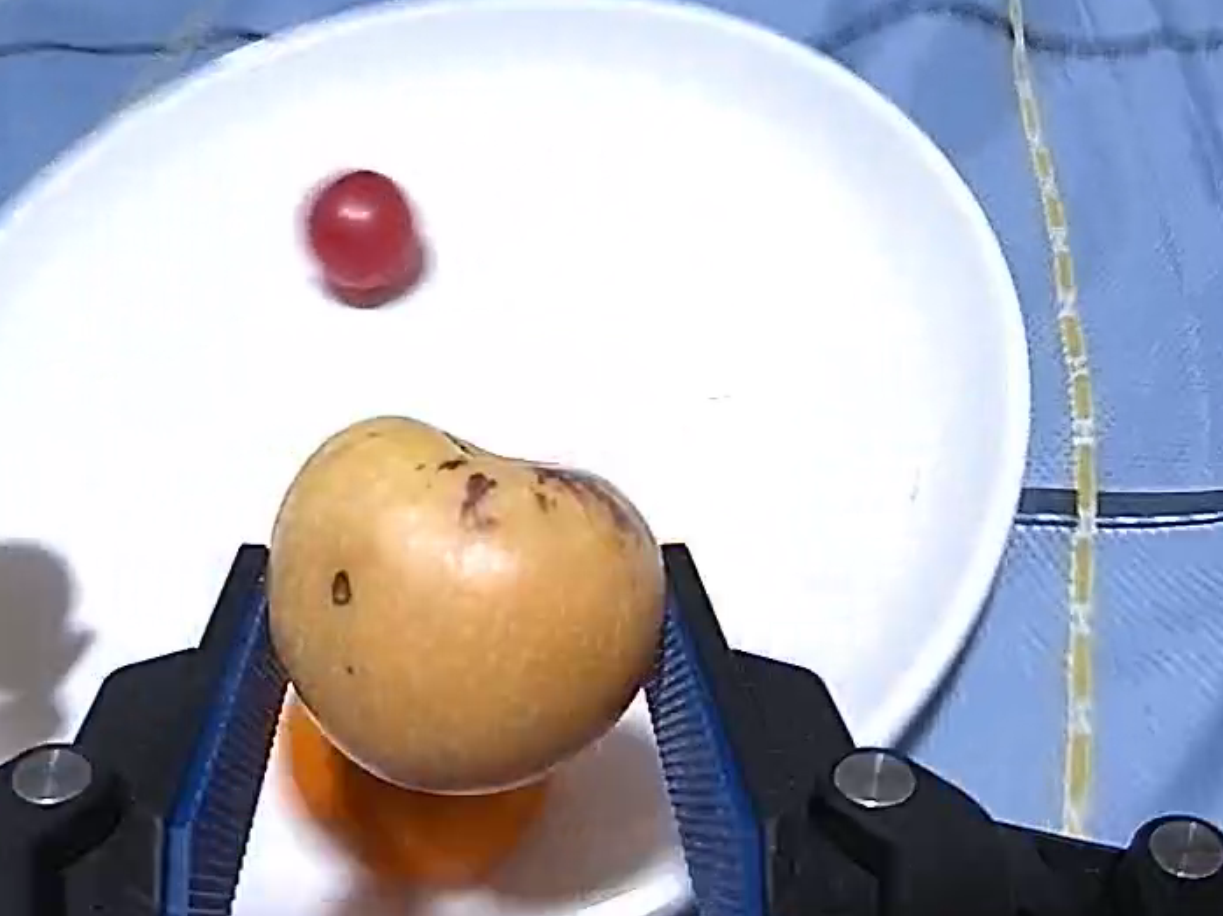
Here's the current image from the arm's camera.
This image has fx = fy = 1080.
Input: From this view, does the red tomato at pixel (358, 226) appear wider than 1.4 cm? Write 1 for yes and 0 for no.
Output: 1
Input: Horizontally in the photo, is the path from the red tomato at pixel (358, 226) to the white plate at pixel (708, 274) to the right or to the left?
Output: right
